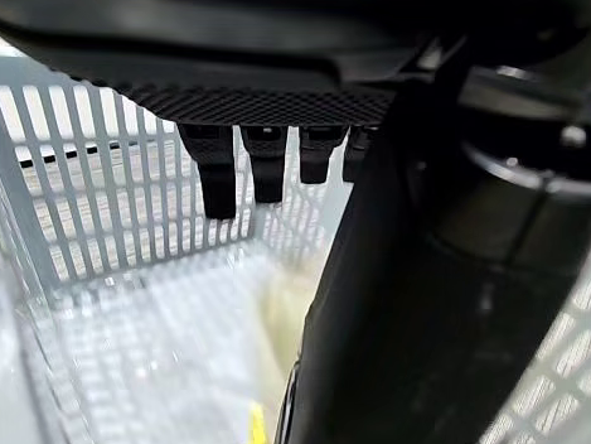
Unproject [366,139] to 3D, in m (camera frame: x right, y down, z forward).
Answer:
(0.024, -0.028, 0.131)

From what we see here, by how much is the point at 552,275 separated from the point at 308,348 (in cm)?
4.7

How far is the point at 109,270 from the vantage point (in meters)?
0.345

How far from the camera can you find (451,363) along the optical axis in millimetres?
61

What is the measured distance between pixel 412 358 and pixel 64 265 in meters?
0.331

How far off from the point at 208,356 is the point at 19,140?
209 millimetres

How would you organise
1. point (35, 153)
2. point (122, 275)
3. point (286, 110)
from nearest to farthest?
1. point (286, 110)
2. point (35, 153)
3. point (122, 275)

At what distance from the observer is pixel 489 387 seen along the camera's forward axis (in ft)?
0.204

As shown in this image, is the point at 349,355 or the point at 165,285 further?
the point at 165,285

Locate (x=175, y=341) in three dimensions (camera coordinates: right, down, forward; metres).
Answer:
(-0.101, 0.102, 0.324)

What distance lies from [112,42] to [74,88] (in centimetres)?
23.3

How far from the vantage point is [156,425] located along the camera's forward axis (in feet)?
0.904

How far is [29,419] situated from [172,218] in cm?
25.4

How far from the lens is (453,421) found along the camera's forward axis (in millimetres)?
68

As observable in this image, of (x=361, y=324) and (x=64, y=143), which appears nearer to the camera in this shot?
(x=361, y=324)

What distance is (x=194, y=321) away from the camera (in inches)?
13.46

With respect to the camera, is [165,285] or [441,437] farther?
[165,285]

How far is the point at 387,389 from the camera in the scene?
0.068 meters

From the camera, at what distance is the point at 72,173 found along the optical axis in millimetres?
276

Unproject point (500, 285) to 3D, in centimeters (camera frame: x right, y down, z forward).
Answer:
(2.8, 0.9, 5.2)

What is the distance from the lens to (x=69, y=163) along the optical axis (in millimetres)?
270

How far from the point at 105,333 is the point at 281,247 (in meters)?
0.179

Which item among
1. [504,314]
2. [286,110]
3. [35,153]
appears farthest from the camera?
[35,153]
